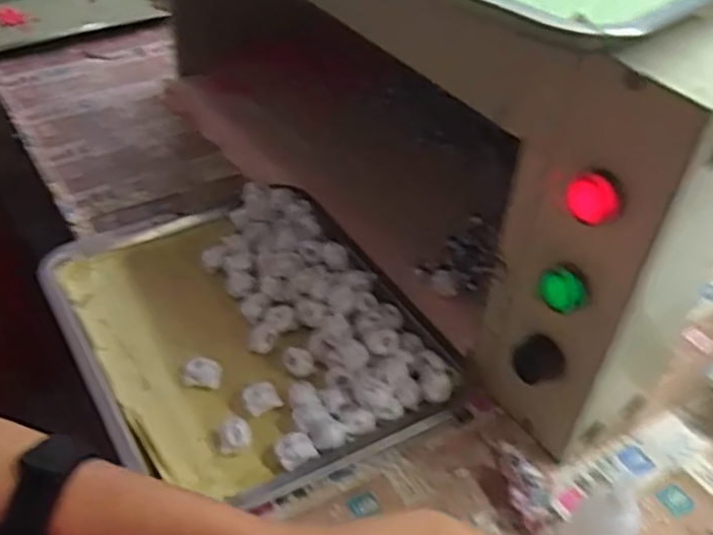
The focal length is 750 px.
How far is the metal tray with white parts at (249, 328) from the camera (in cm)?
60.6
